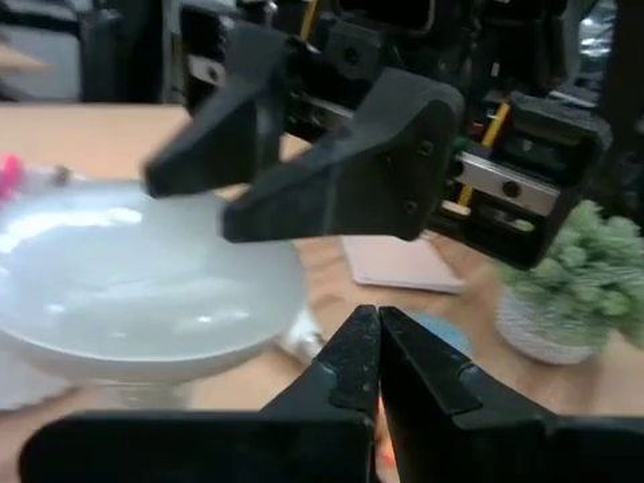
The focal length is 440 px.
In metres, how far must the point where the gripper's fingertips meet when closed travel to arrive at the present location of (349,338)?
0.029

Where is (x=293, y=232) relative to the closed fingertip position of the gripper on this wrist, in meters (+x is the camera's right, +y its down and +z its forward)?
(-0.020, -0.023, 0.023)

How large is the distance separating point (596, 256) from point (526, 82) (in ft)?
0.611

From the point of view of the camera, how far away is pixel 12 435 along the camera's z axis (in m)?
0.253

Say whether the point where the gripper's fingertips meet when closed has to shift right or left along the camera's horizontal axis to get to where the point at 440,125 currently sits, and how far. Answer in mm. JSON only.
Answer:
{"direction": "right", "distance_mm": 26}

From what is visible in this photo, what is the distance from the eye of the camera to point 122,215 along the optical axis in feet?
0.413

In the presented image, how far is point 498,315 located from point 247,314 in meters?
0.372

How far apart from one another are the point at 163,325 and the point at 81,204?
0.048 meters

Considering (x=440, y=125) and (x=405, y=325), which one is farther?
(x=440, y=125)

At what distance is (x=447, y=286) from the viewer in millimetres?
504

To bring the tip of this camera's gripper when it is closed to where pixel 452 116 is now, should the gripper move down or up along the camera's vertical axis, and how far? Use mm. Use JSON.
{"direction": "up", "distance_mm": 59}

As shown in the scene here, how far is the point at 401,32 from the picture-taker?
161 millimetres

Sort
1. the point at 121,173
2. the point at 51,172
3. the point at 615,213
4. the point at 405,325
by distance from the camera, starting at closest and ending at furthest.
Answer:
the point at 405,325
the point at 51,172
the point at 615,213
the point at 121,173

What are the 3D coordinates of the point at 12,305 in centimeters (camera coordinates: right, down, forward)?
(-7.0, 1.4, 9.7)

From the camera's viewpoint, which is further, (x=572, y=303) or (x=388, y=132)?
(x=572, y=303)

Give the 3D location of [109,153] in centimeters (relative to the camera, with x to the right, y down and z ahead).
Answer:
(-38.5, -15.9, 78.9)

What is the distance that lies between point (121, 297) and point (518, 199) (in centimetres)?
12.6

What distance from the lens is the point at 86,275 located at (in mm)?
108

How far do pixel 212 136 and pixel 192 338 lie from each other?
0.069m

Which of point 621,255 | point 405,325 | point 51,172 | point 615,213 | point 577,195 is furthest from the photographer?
point 615,213

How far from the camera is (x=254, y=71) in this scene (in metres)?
0.158

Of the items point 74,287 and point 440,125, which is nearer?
point 74,287

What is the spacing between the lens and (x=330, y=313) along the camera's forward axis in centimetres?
42.9

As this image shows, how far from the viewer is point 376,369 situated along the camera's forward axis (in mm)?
70

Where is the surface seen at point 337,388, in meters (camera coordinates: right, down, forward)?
(0.002, 0.021, 0.063)

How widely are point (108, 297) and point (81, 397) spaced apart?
0.227m

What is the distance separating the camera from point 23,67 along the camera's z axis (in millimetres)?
2030
